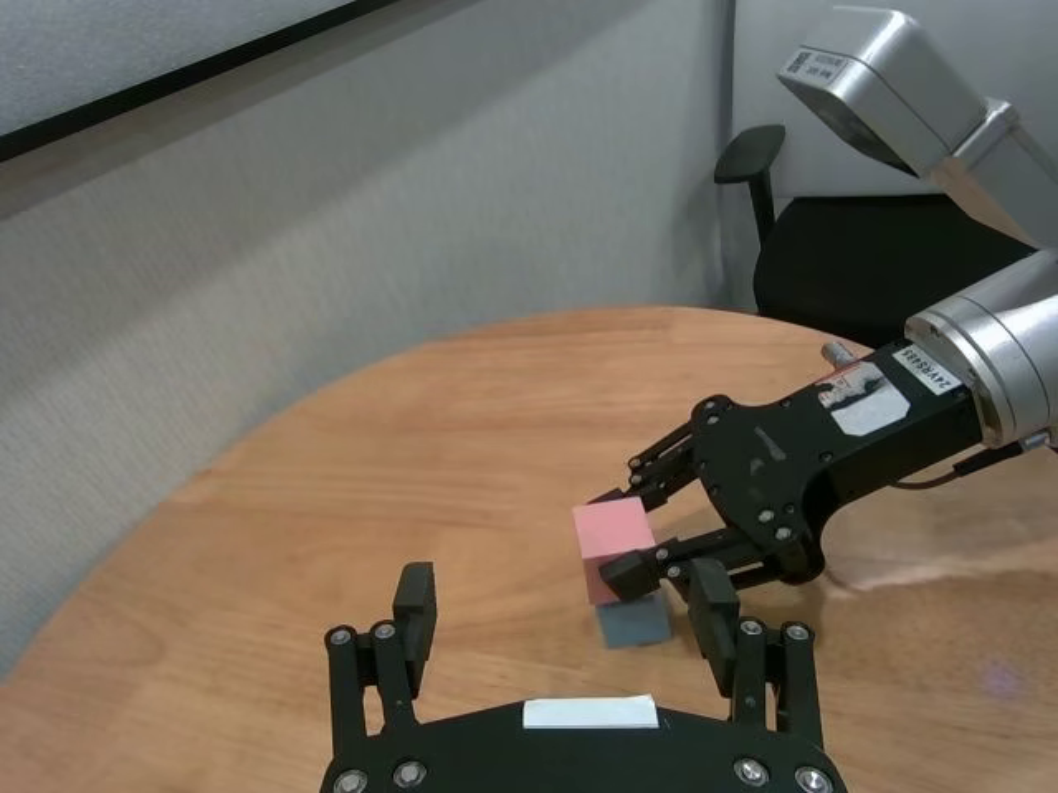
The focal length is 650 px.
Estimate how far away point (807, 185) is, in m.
1.244
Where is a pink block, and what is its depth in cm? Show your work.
Location: (612, 527)
Opposite edges: (582, 556), (654, 543)
Span in pixels = √((654 − 582)² + (556 − 543)²) = 73 px
Real span ≈ 2.9 cm
Depth = focal length × real span / span in pixels = 650 × 2.9 / 73 = 25.8 cm
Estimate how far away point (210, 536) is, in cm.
43.5
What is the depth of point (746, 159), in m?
1.099
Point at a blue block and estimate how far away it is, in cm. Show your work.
Location: (637, 623)
Opposite edges: (603, 631), (668, 614)
Span in pixels = √((668 − 603)² + (631 − 614)²) = 67 px
Real span ≈ 3.0 cm
Depth = focal length × real span / span in pixels = 650 × 3.0 / 67 = 29.1 cm
